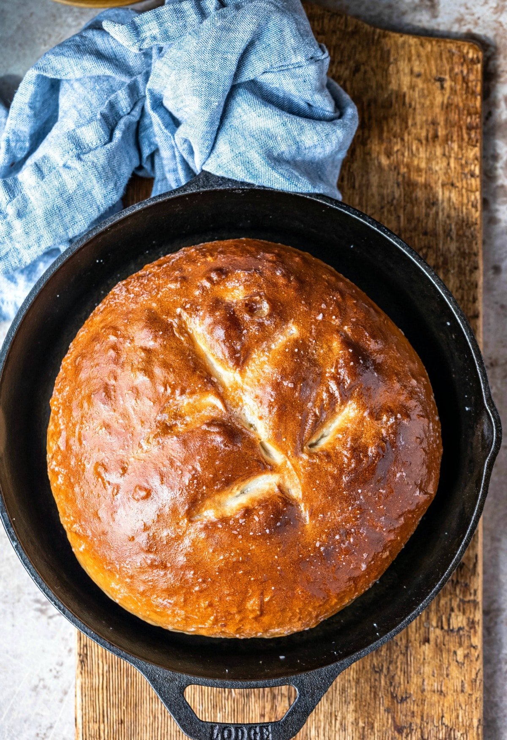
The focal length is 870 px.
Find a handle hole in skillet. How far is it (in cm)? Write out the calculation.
Position in the image: (240, 704)
Endpoints: (188, 702), (292, 704)
Span in the image = sqrt((292 - 188)**2 + (704 - 702)**2) = 104 px
Actual span ~ 7.0 cm
Depth = focal length * actual span / span in the image = 870 * 7.0 / 104 = 58.6 cm
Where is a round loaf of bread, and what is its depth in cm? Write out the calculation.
Position in the image: (240, 440)
Endpoints: (189, 629), (290, 248)
Span in the image = sqrt((290 - 189)**2 + (629 - 248)**2) = 394 px
Actual span ~ 22.1 cm
Depth = focal length * actual span / span in the image = 870 * 22.1 / 394 = 48.8 cm
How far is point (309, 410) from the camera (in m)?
0.480
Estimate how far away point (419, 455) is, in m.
0.500
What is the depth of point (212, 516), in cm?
47.5
